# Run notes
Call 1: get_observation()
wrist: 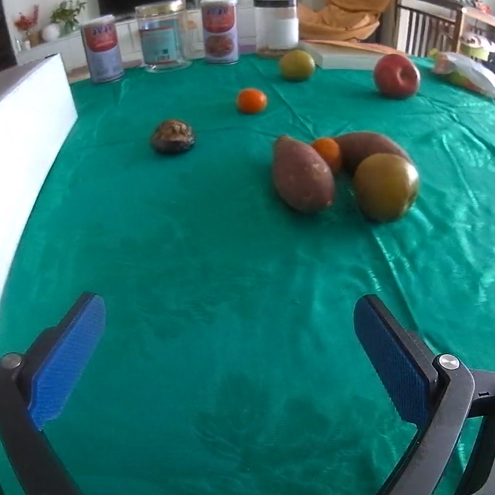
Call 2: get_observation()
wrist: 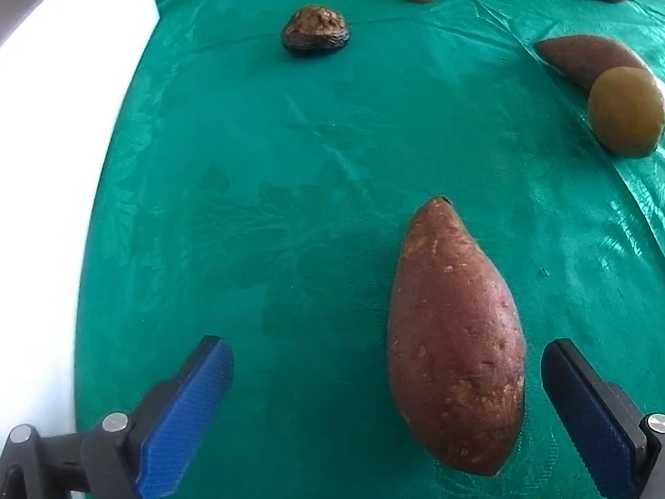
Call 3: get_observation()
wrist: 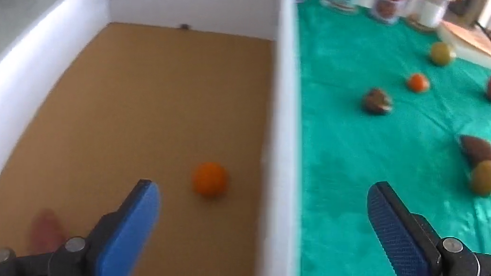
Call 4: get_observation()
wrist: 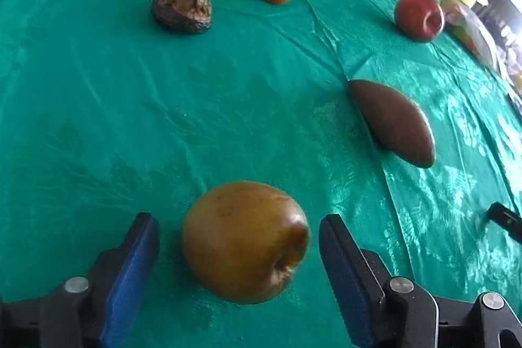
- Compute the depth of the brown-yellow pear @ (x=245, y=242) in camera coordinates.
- roughly 104 mm
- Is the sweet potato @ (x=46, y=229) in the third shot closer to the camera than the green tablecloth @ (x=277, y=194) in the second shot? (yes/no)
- no
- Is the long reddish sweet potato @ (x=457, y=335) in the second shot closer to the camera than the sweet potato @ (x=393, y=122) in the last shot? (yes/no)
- yes
